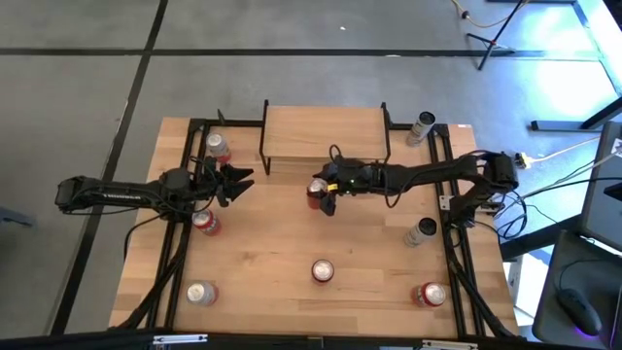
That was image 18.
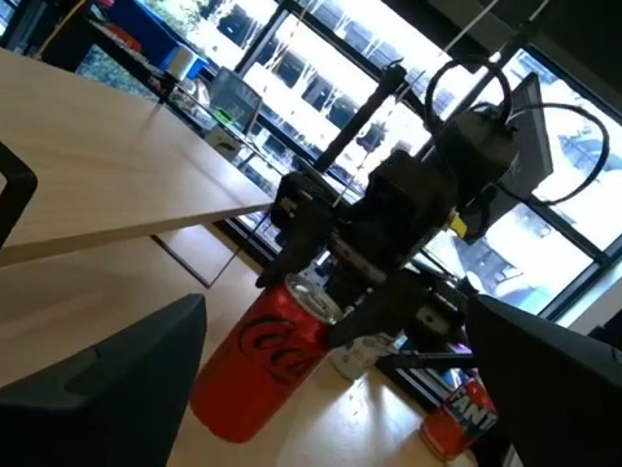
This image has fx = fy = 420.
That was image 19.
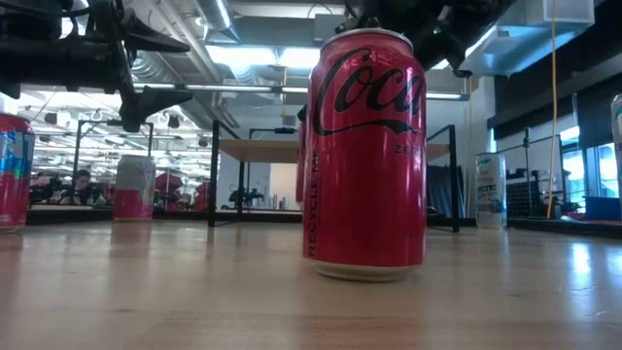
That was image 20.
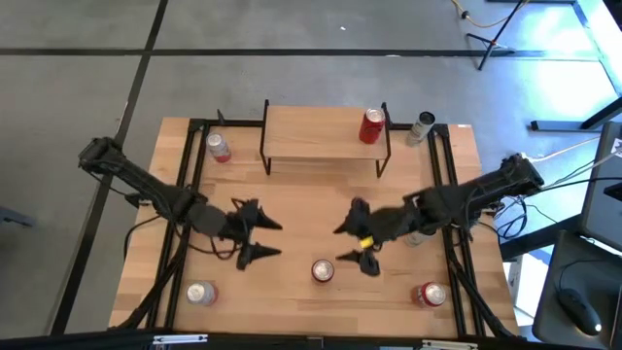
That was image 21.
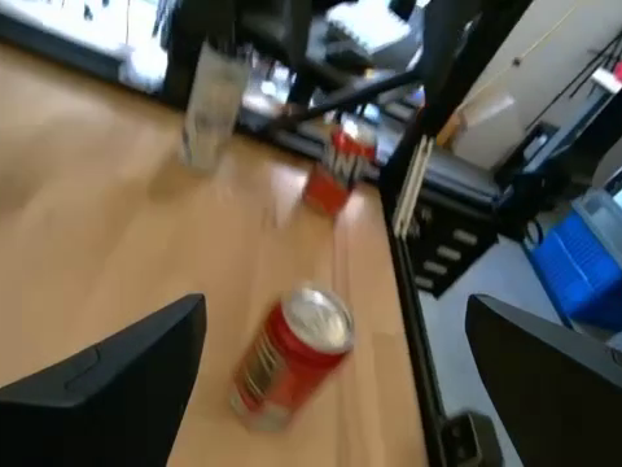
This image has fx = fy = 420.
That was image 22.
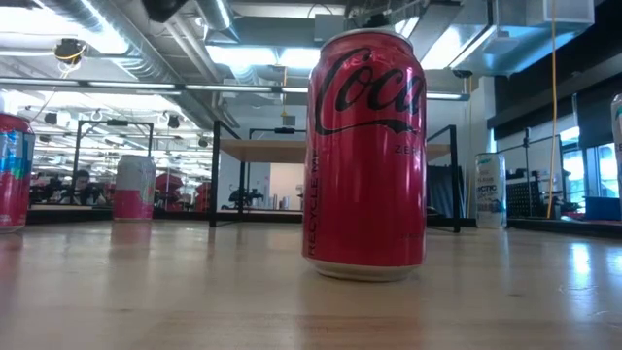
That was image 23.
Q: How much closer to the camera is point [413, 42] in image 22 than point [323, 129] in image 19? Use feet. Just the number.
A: 7.3
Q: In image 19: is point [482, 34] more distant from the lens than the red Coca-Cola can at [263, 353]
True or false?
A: true
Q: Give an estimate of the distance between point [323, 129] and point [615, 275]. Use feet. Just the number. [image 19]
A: 8.4
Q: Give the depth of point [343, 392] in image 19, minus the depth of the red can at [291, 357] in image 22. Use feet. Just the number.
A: 1.0
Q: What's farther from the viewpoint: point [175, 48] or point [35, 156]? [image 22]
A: point [175, 48]
